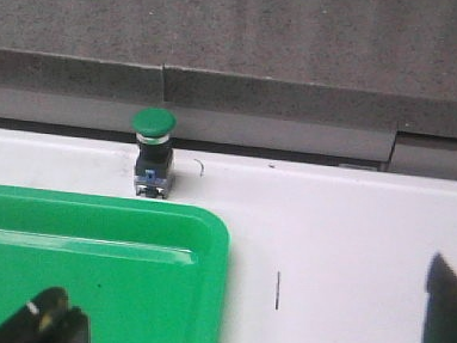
1. Laying a cloth over one half of the frame, right or left, which half leaves the green button at (152, 123) uncovered? Answer in JSON.
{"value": "right"}
2. Which direction, right or left, would the green button at (152, 123) travel in this view if relocated to the gripper's other side? Answer in JSON.
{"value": "right"}
